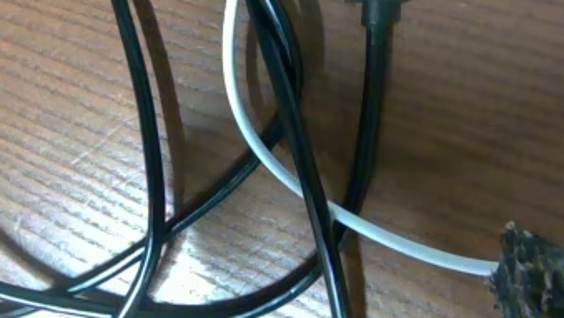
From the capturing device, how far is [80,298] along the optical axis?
0.148 metres

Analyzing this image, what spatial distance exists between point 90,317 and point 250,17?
3.59 inches

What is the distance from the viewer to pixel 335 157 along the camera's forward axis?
0.137m

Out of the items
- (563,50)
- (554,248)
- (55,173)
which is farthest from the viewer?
(55,173)

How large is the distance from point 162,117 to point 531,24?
0.305 ft

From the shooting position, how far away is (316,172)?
0.131m

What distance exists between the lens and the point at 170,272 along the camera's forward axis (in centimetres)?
14.5

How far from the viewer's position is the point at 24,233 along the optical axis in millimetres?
151

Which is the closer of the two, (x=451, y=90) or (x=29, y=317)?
(x=451, y=90)

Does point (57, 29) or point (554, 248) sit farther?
point (57, 29)

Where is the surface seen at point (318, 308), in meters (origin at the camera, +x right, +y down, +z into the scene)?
(0.008, 0.036, 0.139)

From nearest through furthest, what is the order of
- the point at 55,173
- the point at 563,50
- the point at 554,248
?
1. the point at 554,248
2. the point at 563,50
3. the point at 55,173

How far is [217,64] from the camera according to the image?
14.0 centimetres

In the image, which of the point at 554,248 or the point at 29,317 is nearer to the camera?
the point at 554,248

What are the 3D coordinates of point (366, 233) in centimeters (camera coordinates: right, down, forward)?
(1.9, 1.7, 13.2)

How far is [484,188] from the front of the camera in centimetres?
13.2

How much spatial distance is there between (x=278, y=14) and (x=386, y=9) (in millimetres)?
26

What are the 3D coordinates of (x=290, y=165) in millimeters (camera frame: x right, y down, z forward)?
(2, 1, 138)

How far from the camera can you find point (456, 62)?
0.432 feet

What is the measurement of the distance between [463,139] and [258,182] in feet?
0.164

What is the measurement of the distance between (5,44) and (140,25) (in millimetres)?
44

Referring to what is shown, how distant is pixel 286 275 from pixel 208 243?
0.022 meters

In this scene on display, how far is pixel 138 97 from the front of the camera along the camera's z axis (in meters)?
0.139
